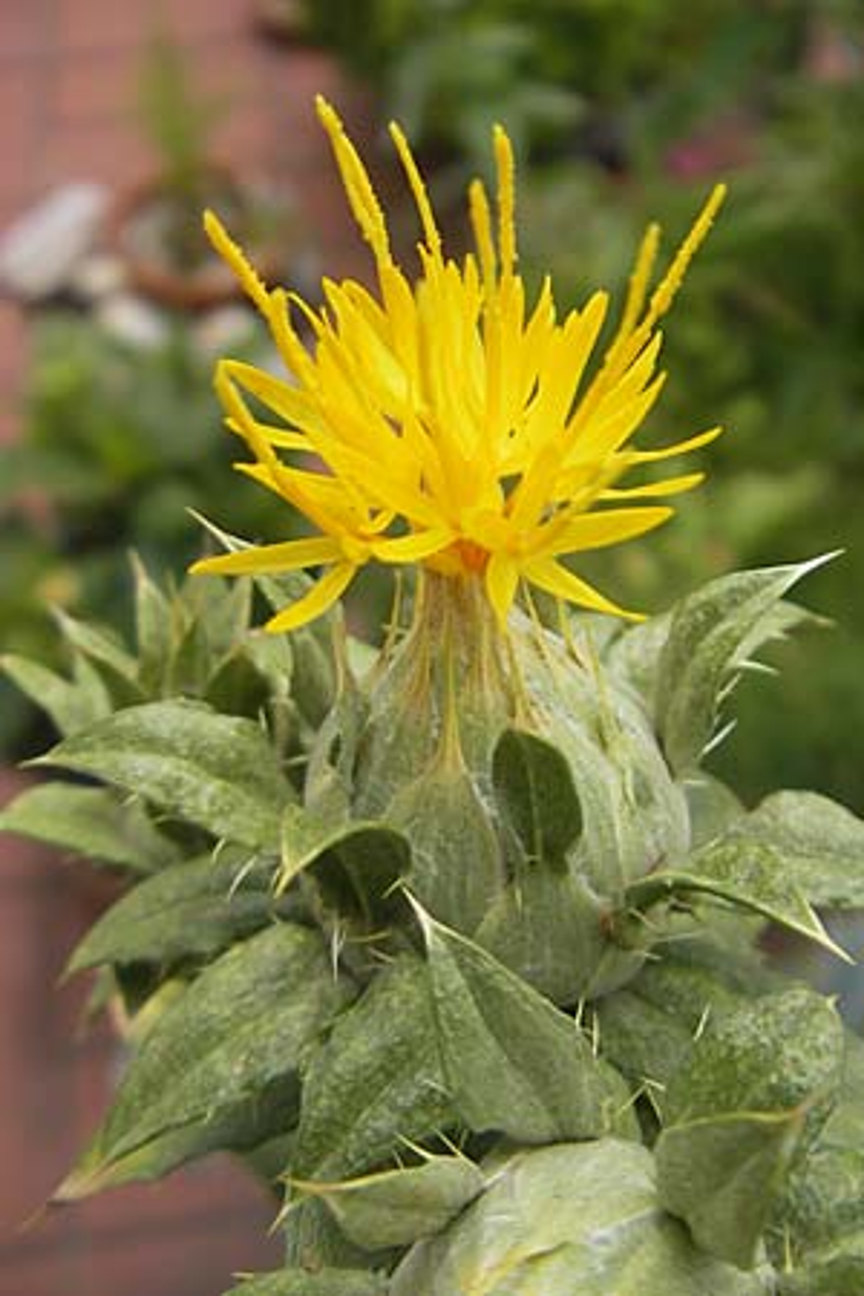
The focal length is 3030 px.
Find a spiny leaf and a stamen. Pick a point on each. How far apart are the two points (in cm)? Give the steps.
Spiny leaf: at (220, 1044), depth ~ 18.1 cm
Stamen: at (355, 182), depth ~ 17.2 cm
Gap across the image ~ 5.1 cm
Depth gap = 18.1 - 17.2 = 0.9 cm
Total distance = sqrt(gap across the image**2 + depth gap**2) = sqrt(5.1**2 + 0.9**2) = 5.2 cm
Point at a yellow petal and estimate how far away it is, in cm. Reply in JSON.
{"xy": [597, 531], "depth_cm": 17.0}
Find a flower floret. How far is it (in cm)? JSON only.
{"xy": [453, 407], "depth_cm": 17.1}
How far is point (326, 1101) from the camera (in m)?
0.174
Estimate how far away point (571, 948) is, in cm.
18.0
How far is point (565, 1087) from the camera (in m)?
0.173
